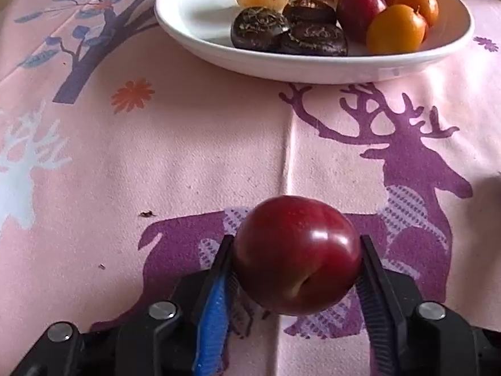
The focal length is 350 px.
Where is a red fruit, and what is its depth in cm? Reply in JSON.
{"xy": [295, 247], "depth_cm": 9.5}
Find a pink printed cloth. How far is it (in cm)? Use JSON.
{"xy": [80, 165], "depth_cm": 17.4}
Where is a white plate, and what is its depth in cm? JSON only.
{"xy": [197, 8], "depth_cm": 27.3}
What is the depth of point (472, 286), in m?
0.133
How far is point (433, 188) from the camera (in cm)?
16.9
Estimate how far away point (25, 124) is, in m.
0.193
